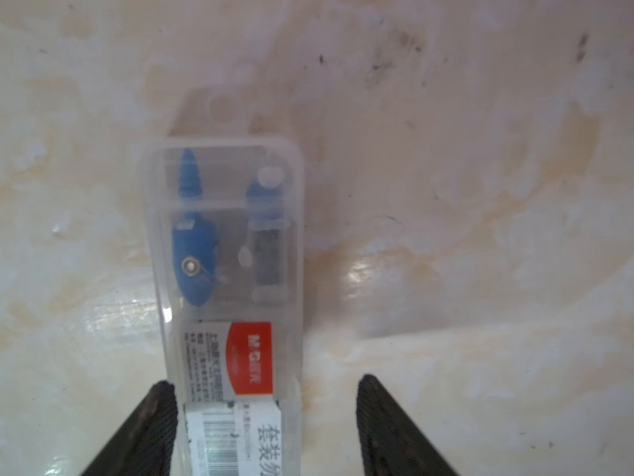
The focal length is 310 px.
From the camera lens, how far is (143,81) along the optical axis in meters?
0.078

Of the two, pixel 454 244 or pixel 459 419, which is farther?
pixel 459 419

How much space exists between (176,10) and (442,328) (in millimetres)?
123

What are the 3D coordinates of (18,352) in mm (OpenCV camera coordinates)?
(-106, 38, 99)

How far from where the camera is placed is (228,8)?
0.249 ft

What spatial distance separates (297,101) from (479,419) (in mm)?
129

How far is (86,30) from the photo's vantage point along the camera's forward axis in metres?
0.072

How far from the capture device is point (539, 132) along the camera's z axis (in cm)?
10.0

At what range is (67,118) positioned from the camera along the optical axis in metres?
0.077

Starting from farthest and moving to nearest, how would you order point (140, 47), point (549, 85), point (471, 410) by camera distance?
1. point (471, 410)
2. point (549, 85)
3. point (140, 47)

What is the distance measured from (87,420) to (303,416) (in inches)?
3.27

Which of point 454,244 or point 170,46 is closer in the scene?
point 170,46

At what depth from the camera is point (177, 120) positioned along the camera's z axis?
83mm

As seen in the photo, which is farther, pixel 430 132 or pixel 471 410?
pixel 471 410

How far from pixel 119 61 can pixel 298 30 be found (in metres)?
0.049

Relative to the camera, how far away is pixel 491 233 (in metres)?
0.109

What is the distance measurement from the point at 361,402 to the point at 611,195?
9.5 centimetres

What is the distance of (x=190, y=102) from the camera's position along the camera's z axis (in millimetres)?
82

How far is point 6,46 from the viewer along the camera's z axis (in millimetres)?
69

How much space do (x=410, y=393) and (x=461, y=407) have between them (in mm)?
21

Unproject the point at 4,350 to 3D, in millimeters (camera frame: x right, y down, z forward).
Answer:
(-111, 38, 98)

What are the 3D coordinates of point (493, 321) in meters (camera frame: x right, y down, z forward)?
(0.059, 0.026, 0.121)

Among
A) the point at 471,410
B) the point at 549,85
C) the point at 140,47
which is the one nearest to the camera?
the point at 140,47
